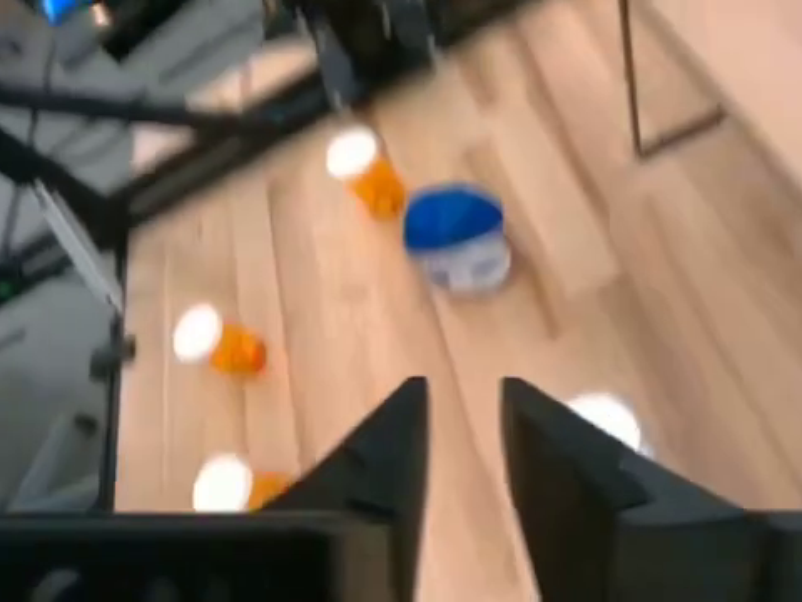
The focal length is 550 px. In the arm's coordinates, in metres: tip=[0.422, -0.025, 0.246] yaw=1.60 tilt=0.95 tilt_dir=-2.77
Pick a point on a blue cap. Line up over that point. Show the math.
Blue cap: pixel (453, 214)
Spot straight below the gripper: (622, 534)
Gap right in the picture: about -0.059 m
Gap up in the picture: about 0.177 m
Picture right, in the arm's axes = (cos(yaw), sin(yaw)) = (cos(1.60), sin(1.60)) = (-0.029, 1.000)
Picture up, in the arm's axes = (-sin(yaw), cos(yaw)) = (-1.000, -0.029)
Move = gap right * picture right + gap up * picture up = -0.059 * (-0.029, 1.000) + 0.177 * (-1.000, -0.029) = (-0.175, -0.064) m
New position = tip + move = (0.422, -0.025) + (-0.175, -0.064) = (0.247, -0.089) m
Distance to move = sqrt((-0.175)^2 + (-0.064)^2) = 0.186 m
Lined up before the move (within 0.02 m)? 0.186 >= 0.02, so no
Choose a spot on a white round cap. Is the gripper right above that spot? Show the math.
White round cap: pixel (219, 487)
Spot straight below the gripper: (622, 534)
Gap right in the picture: about -0.238 m
Gap up in the picture: about 0.032 m
Picture right, in the arm's axes = (cos(yaw), sin(yaw)) = (cos(1.60), sin(1.60)) = (-0.029, 1.000)
Picture up, in the arm's axes = (-sin(yaw), cos(yaw)) = (-1.000, -0.029)
Move = gap right * picture right + gap up * picture up = -0.238 * (-0.029, 1.000) + 0.032 * (-1.000, -0.029) = (-0.025, -0.239) m
New position = tip + move = (0.422, -0.025) + (-0.025, -0.239) = (0.397, -0.264) m
Distance to move = sqrt((-0.025)^2 + (-0.239)^2) = 0.240 m
Lined up (within 0.02 m)? 0.240 >= 0.02, so no
